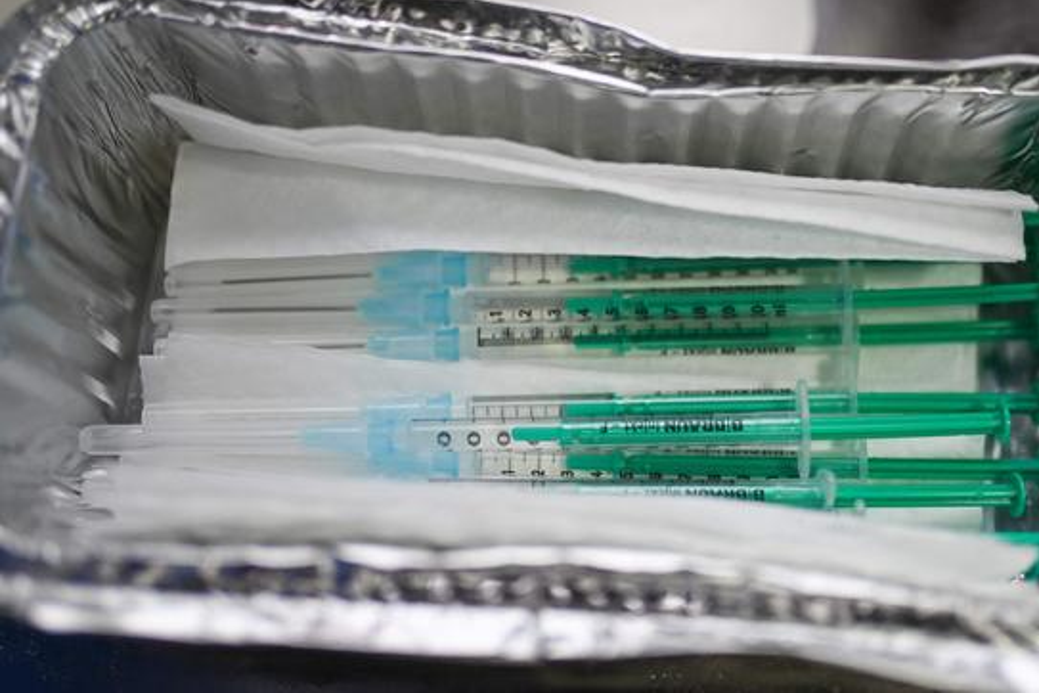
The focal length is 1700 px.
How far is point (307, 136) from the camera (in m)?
0.289
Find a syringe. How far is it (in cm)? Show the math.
Location: (517, 425)
Edge pixels: (81, 441), (1007, 425)
Size in pixels = sqrt((1007 - 81)**2 + (441 - 425)**2) = 926 px
Real size ~ 15.5 cm
Distance = focal length * real size / size in pixels = 1700 * 15.5 / 926 = 28.5 cm
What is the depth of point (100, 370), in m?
0.296
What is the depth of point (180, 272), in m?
0.296
